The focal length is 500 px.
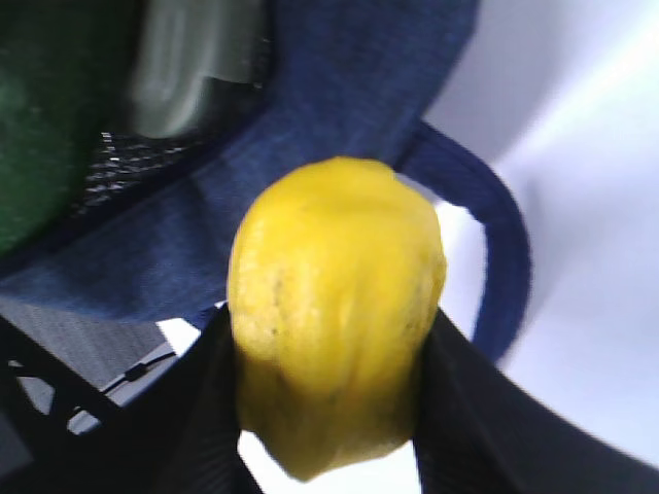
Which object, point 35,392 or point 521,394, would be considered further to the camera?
point 35,392

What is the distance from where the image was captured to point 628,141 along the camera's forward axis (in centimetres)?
15.2

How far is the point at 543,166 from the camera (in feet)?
0.539

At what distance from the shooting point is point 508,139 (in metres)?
0.168

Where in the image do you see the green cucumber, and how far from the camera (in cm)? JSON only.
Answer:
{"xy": [36, 134], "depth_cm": 13.5}

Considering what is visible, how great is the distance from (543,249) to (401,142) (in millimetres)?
68

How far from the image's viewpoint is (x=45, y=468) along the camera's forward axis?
60 mm

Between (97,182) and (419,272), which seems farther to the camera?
(97,182)

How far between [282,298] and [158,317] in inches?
3.75

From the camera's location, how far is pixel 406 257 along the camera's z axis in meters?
0.099

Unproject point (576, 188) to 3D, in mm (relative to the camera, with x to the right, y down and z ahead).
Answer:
(77, -13, 161)

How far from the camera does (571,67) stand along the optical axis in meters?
0.156

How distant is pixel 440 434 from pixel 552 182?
0.343ft

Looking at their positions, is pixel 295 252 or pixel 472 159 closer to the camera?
pixel 295 252

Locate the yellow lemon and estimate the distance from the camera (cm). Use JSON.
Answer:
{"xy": [335, 309], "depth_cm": 9.3}

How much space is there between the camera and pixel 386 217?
10.1 centimetres

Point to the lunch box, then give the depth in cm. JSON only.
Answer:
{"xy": [185, 62], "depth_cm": 15.2}

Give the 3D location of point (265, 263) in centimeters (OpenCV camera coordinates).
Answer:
(-1.3, 0.7, 9.7)

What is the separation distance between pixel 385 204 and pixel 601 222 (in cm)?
9.2

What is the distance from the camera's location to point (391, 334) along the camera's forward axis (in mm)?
98
